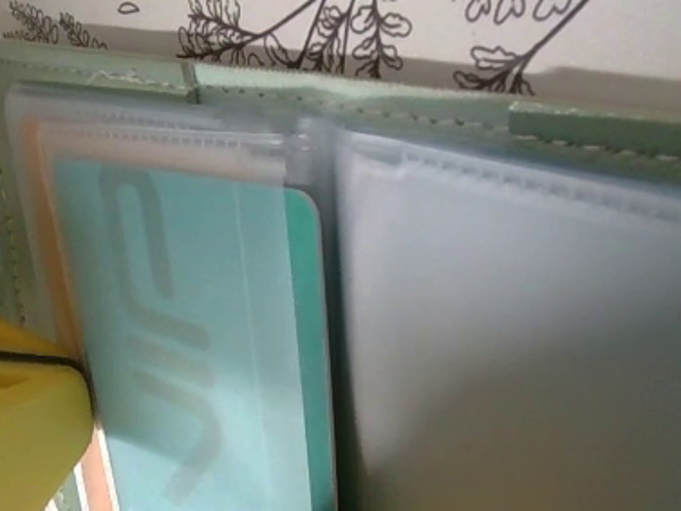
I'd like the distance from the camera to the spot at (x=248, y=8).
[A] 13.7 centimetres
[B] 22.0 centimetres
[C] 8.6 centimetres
C

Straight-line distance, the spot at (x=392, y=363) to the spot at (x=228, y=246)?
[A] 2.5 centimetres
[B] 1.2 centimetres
A

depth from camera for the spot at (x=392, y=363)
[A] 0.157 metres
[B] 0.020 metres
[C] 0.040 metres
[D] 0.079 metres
D

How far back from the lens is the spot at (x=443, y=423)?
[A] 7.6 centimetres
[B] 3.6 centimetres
A

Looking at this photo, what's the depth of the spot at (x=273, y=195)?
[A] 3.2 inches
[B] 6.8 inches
A

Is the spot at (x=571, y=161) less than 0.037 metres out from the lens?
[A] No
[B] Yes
A

